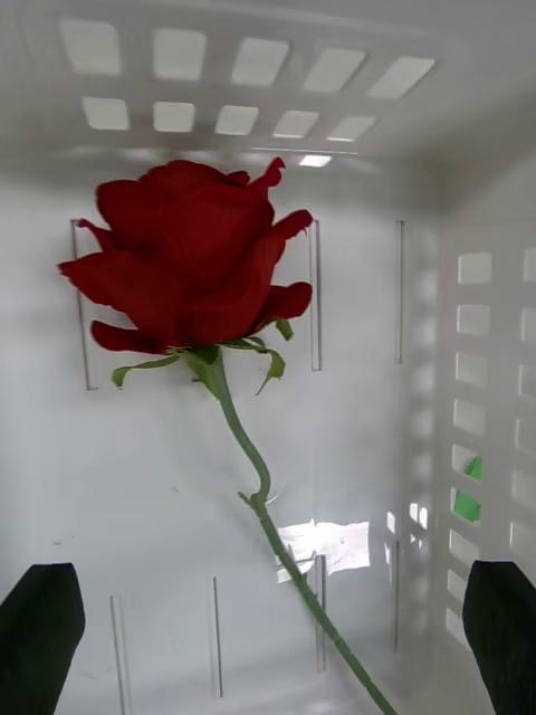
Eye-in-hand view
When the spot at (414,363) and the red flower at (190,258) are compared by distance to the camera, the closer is the red flower at (190,258).
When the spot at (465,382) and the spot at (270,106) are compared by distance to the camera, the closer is the spot at (270,106).
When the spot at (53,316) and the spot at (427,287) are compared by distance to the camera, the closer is the spot at (53,316).
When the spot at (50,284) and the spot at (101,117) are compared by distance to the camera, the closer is the spot at (101,117).
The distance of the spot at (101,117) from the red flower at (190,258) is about 7.1 centimetres.
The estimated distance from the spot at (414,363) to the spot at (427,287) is 4.1 centimetres.
